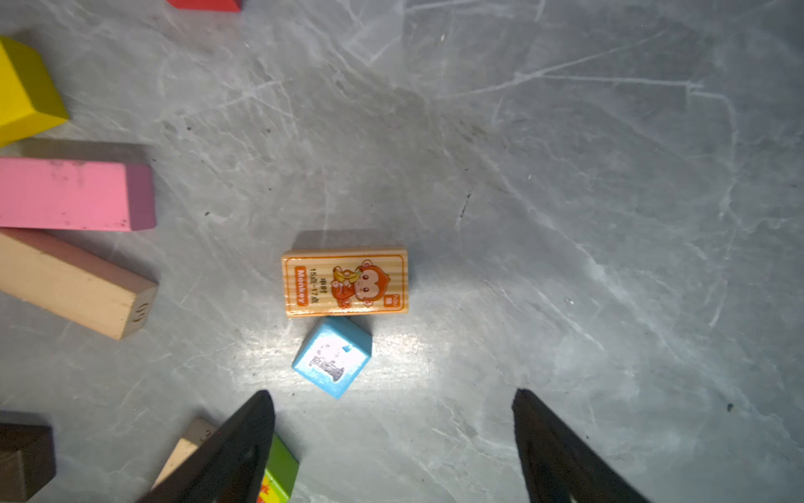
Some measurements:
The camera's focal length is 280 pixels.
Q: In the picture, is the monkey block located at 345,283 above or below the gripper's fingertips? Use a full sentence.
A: The monkey block located at 345,283 appears above the gripper's fingertips in the picture.
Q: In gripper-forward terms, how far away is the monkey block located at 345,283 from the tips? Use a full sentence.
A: Ignoring sideways offset, the monkey block located at 345,283 is ahead of the fingertips along the tool axis by 2.1 inches.
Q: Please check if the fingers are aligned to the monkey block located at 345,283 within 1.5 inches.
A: Yep.
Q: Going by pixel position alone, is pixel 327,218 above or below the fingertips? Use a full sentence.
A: In the camera image, pixel 327,218 is above the fingertips.
